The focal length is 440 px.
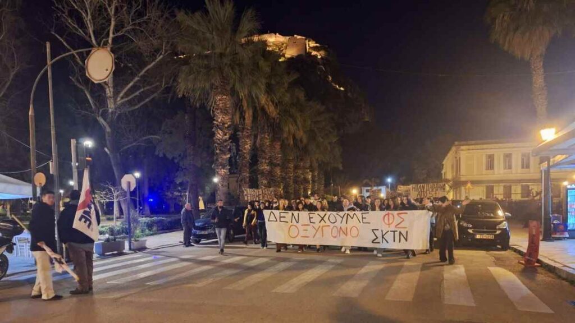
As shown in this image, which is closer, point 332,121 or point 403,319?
point 403,319

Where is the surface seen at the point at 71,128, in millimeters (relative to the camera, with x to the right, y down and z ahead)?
(-17654, -2686, 36062)

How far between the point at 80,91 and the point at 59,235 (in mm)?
28133

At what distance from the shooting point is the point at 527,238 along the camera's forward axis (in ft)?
60.6

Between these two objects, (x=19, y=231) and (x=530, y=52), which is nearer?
(x=19, y=231)

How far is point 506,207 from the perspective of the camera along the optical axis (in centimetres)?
3541

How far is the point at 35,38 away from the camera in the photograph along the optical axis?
26.7 metres

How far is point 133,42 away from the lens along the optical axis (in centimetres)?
2548

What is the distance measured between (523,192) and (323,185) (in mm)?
21325

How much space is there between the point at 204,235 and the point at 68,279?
7.78 metres

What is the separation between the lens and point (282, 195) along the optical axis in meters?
31.7

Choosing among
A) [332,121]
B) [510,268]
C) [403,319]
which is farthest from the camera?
[332,121]

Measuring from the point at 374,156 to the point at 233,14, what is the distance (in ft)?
129

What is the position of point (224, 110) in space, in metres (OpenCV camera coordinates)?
(-3.15, -2.56, 22.20)

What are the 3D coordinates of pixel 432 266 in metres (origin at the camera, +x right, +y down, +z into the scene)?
(3.81, 2.76, 11.63)

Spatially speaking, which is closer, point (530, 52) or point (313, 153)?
point (530, 52)

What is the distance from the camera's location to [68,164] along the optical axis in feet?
129

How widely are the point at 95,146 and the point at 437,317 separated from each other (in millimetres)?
38508

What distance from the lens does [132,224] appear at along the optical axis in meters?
19.5

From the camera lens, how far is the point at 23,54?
90.7 ft

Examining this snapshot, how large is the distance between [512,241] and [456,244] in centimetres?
267

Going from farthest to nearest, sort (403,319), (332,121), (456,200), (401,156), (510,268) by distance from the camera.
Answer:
(401,156), (332,121), (456,200), (510,268), (403,319)

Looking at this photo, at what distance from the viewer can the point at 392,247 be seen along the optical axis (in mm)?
13344
